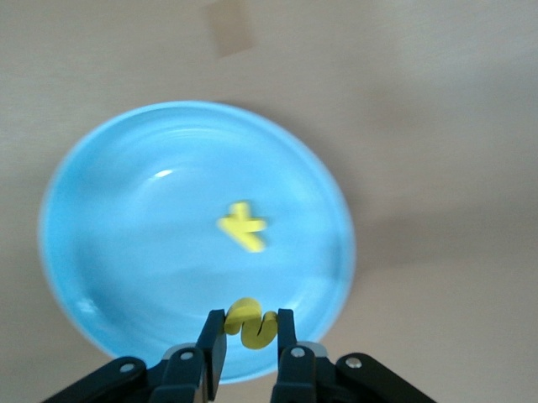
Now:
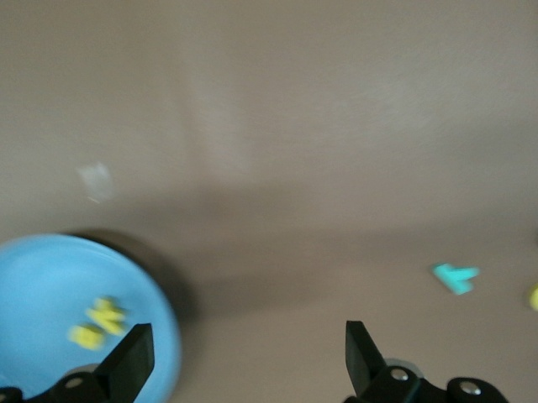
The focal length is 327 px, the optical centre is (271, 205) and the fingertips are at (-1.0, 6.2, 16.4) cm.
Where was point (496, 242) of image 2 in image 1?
out of view
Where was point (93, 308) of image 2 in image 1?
[229, 217]
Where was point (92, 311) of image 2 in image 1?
[228, 222]
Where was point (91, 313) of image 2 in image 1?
[226, 224]
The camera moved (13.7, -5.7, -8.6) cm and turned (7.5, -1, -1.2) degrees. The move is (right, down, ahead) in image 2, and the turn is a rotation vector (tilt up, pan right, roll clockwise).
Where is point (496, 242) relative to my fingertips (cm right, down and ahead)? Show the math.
Match in image 1: out of view, so can't triangulate
Estimated depth ≈ 28.6 cm
Right of the camera ≈ 19.9 cm
Down from the camera ≈ 3.3 cm
Offset = (right, down, depth) - fingertips = (19.9, 3.3, 28.6) - (-1.0, 6.2, 16.4) = (20.9, -2.9, 12.2) cm
Is that point where the fingertips would close? no
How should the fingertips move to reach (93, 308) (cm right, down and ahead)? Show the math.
Match in image 1: (229, 217)
Lens distortion: small
With the camera's turn undone = (229, 217) rotated by (-7.5, 1, 1.2) degrees = (234, 259)
Parallax in x = 234 - 93 = 141 px
Pixels from centre = 234 - 271 = -37 px
Depth = (focal length · move right - pixels from centre · move ahead) / parallax = (327 · 13.7 - (-37) · (-8.6)) / 141 = (4479.9 - 318.2) / 141 = 4161.7 / 141 = 29.5 cm
Right of the camera ≈ -16.2 cm
Down from the camera ≈ 9.5 cm
Offset = (right, down, depth) - fingertips = (-16.2, 9.5, 29.5) - (-1.0, 6.2, 16.4) = (-15.2, 3.3, 13.1) cm
Is that point where the fingertips would close? no
